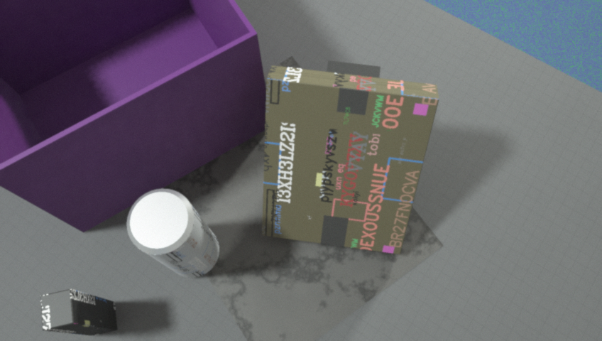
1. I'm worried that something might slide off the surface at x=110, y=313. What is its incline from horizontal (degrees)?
90°
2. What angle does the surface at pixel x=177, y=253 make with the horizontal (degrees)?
90°
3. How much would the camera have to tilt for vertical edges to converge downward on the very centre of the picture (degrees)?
19°
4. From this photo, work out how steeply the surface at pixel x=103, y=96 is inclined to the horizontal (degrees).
0°
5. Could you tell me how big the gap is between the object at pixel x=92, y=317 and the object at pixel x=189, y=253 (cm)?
6 cm
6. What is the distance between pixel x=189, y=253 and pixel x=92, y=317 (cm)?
11 cm
